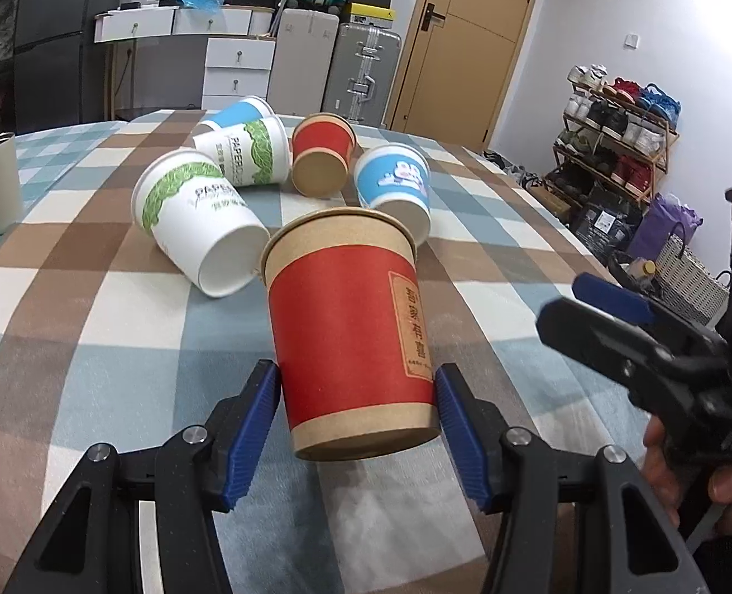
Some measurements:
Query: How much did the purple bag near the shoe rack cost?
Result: Can't tell from the photo.
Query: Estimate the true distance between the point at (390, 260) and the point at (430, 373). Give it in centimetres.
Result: 4.6
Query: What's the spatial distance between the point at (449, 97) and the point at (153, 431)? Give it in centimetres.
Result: 301.6
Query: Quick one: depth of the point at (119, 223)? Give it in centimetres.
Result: 25.6
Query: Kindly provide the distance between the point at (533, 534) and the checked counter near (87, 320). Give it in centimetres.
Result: 25.7
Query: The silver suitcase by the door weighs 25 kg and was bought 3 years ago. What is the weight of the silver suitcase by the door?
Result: The silver suitcase weighs 25 kg.
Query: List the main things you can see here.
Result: Paper cups, gripper, checked tablecloth, suitcases, drawers, door, shoe rack, shoes, bags, a hand.
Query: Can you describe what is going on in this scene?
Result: A black gripper with blue pads is holding a tilted red and tan paper cup above a table with a checked cloth. More paper cups in white, blue and red are on the table behind it. In the background there are suitcases, white drawers, a wooden door and a rack full of shoes.
